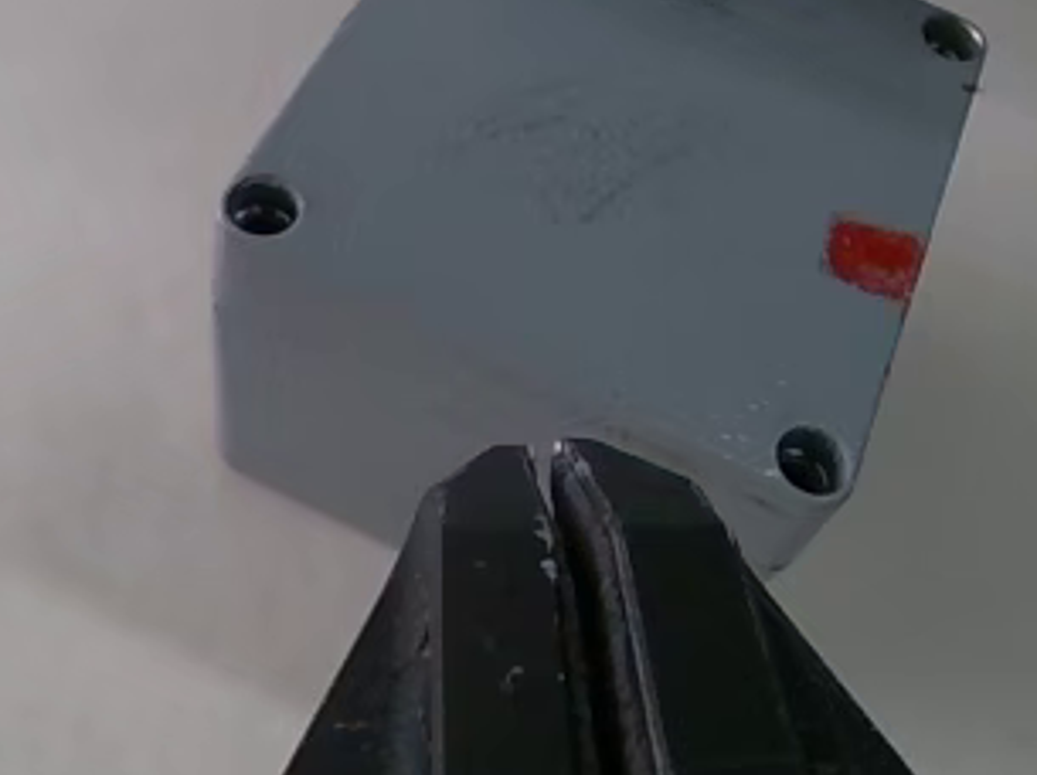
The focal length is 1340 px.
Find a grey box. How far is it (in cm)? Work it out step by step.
Location: (600, 181)
Edges: (287, 111), (884, 367)
Size in pixels = sqrt((884 - 287)**2 + (367 - 111)**2) = 650 px
Real size ~ 7.0 cm
Distance = focal length * real size / size in pixels = 1340 * 7.0 / 650 = 14.4 cm
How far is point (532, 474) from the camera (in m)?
0.09
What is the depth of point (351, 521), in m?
0.18
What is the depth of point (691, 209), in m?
0.15
